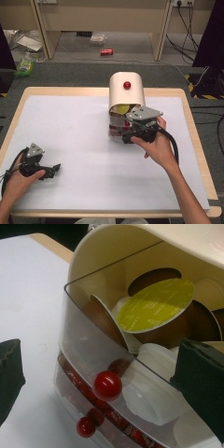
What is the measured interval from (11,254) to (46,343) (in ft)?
0.869

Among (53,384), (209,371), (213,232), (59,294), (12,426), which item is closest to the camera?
(209,371)

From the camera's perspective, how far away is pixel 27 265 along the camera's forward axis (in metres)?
0.418

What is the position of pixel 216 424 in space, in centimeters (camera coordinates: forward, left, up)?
(7.6, -3.5, -3.0)

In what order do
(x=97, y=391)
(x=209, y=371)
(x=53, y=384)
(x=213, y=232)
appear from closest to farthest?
(x=209, y=371), (x=213, y=232), (x=97, y=391), (x=53, y=384)

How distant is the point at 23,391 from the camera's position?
238 millimetres

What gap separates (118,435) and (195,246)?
0.146m

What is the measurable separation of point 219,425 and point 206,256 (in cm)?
6.4

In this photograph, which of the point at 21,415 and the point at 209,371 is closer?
the point at 209,371

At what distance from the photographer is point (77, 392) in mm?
179

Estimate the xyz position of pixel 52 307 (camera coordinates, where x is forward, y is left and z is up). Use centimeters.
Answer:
(35.2, 10.5, 5.0)

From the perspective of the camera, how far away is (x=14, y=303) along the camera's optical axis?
33.3cm

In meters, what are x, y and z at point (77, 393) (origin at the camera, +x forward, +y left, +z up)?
(0.180, 0.030, -0.051)

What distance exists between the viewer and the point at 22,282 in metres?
0.376

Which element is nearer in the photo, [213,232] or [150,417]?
[213,232]

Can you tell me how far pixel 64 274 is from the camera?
1.410 ft

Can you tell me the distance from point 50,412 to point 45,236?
1.593 ft

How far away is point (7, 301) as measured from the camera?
330mm

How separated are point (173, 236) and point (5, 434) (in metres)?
0.229

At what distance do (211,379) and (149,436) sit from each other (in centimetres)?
9.4

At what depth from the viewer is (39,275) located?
0.404m

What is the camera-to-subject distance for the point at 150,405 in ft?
0.442

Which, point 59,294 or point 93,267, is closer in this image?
point 93,267
